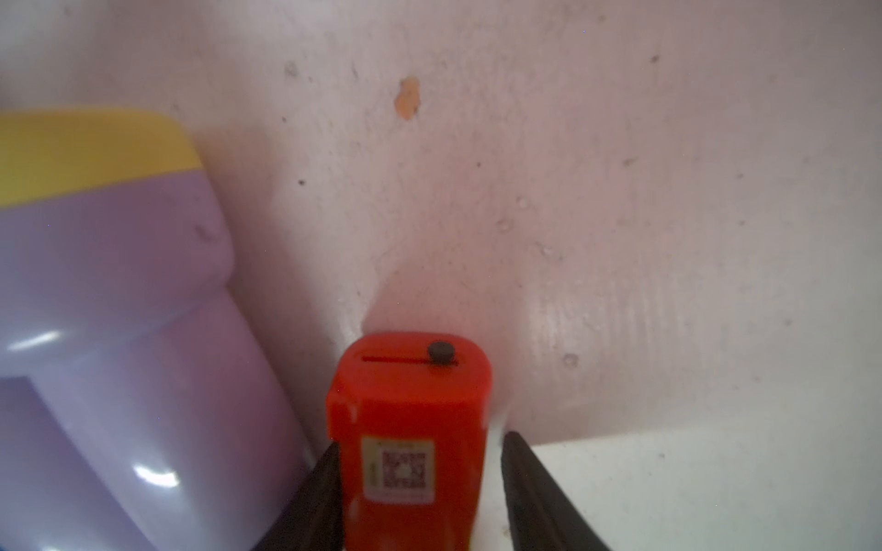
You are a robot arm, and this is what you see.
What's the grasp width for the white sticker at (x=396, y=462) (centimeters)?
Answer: 1.6 cm or so.
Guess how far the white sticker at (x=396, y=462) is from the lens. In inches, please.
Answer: Somewhere near 2.7 in.
